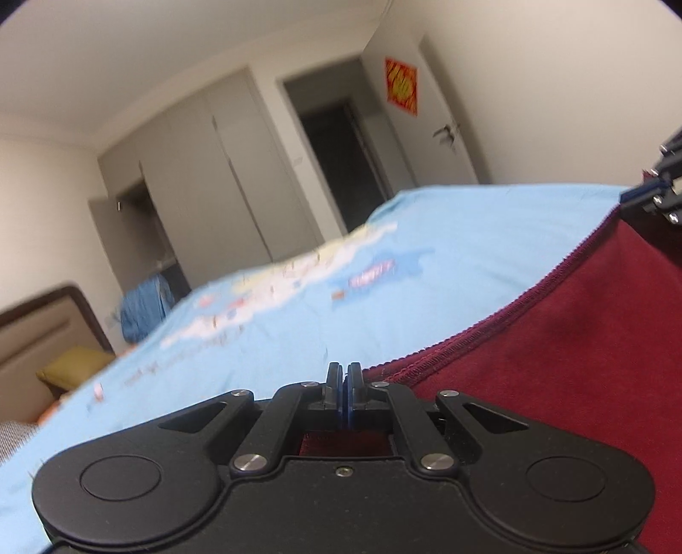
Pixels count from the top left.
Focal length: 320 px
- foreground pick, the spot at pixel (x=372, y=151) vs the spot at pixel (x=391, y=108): spot at pixel (x=391, y=108)
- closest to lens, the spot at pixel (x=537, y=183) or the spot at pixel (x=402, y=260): spot at pixel (x=402, y=260)
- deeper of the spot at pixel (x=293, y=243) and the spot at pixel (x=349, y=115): spot at pixel (x=349, y=115)
